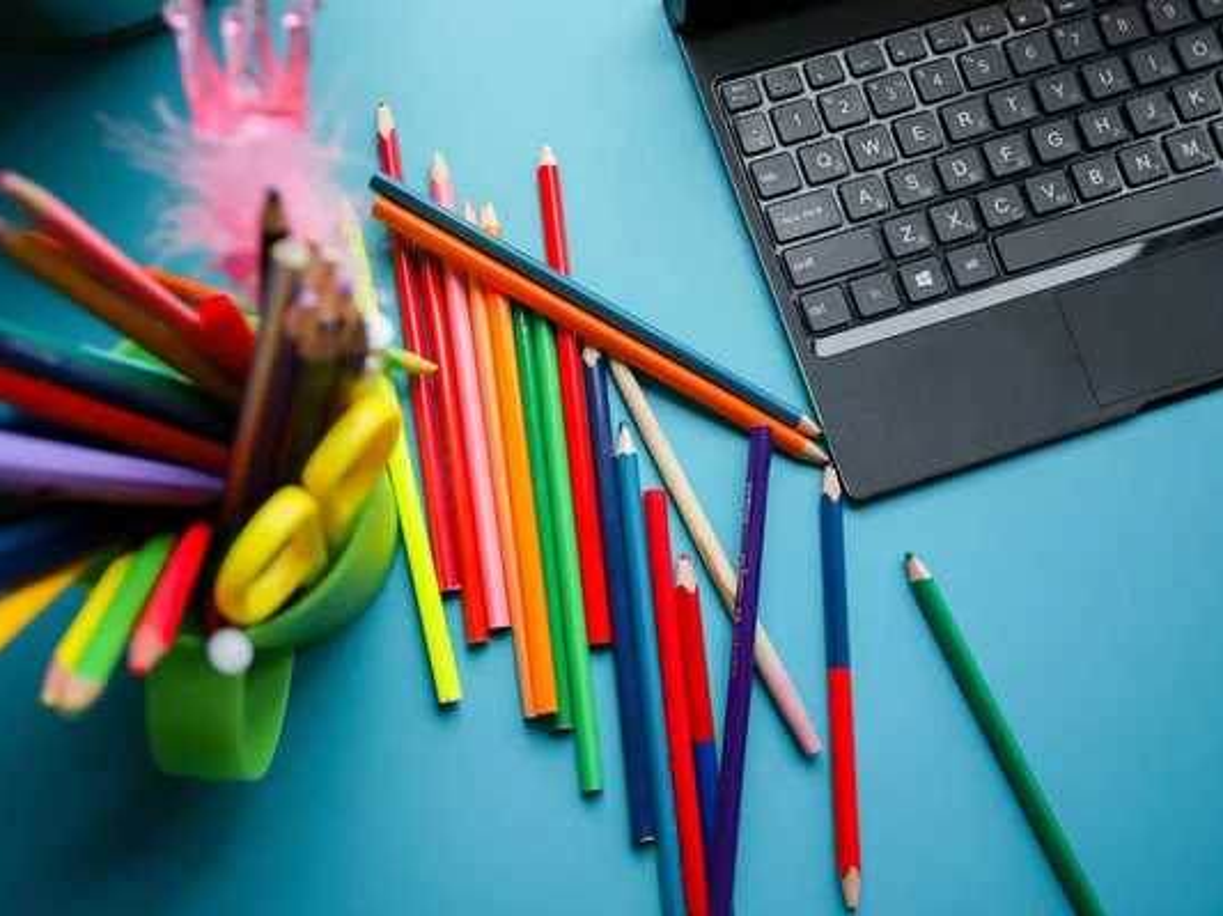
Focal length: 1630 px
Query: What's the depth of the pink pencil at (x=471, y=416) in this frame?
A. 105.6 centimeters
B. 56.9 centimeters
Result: B
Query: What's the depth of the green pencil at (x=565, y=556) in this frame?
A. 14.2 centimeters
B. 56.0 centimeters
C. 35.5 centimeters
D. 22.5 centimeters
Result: B
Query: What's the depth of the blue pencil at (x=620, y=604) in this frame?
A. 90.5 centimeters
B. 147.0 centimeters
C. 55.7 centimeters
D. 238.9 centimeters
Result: C
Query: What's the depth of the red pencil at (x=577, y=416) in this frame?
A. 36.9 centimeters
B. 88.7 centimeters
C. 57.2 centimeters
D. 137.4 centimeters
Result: C
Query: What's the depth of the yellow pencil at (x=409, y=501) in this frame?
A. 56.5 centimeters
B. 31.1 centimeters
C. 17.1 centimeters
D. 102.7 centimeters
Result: A
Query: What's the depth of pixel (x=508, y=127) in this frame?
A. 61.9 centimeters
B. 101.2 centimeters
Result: A
